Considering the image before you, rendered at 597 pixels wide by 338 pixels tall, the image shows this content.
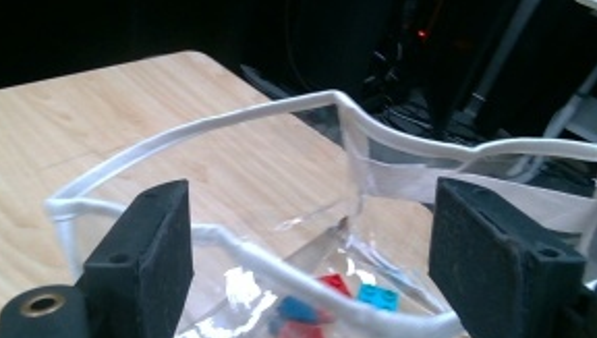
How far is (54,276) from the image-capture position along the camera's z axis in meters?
0.335

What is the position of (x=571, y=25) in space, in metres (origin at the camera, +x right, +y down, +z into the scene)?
(1.024, -0.538, 1.753)

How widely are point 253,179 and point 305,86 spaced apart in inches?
52.38

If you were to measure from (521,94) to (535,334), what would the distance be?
7.007 ft

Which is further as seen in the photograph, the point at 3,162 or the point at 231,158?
the point at 231,158

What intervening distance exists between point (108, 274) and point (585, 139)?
2.156m

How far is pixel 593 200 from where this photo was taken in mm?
282

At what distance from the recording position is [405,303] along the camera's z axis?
1.302ft

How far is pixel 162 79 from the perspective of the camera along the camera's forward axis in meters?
0.598

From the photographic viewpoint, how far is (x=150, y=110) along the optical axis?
535mm

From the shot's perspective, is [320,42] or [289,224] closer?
[289,224]

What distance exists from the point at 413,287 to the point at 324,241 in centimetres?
9.0

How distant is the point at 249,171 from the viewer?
490 millimetres

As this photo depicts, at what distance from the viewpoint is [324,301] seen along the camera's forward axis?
149 millimetres

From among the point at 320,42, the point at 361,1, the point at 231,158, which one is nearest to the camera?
the point at 231,158

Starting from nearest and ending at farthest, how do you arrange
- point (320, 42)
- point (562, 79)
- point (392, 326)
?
point (392, 326) → point (320, 42) → point (562, 79)

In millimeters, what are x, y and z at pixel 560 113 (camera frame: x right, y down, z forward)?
(981, -209, 1739)

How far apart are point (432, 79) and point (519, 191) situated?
185.2 centimetres

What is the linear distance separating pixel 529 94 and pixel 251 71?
1.173 metres

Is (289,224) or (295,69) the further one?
(295,69)

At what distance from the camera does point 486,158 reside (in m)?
0.267

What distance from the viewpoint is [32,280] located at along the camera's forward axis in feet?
1.075

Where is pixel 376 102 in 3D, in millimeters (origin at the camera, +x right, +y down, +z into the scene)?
(337, -289, 1996)
